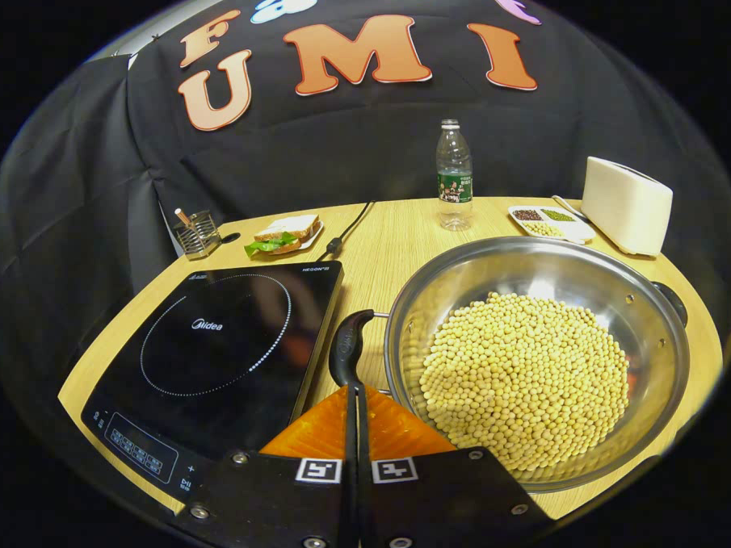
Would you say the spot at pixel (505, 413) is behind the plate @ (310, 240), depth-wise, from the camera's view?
nope
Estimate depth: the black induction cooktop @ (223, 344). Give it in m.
0.210 m
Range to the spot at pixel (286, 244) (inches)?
16.7 in
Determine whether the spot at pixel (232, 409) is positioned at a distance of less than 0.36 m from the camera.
yep
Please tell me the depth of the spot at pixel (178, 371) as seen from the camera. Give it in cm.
18.0 cm
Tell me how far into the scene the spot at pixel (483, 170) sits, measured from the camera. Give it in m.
0.604 m
